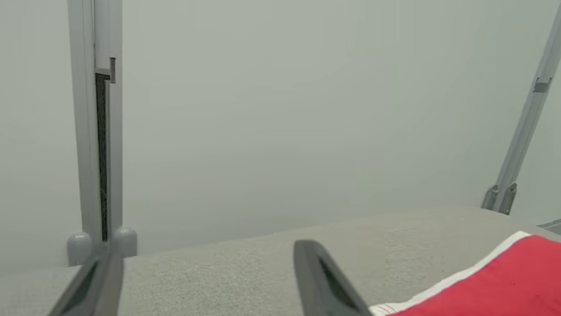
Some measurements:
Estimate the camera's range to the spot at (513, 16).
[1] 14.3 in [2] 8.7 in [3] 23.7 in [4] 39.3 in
4
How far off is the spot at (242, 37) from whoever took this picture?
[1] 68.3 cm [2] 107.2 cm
1
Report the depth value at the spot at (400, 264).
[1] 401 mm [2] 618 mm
1
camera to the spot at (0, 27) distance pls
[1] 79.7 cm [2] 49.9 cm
2
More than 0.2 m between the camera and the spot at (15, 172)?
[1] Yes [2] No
1
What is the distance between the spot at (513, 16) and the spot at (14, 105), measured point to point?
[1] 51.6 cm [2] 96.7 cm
2
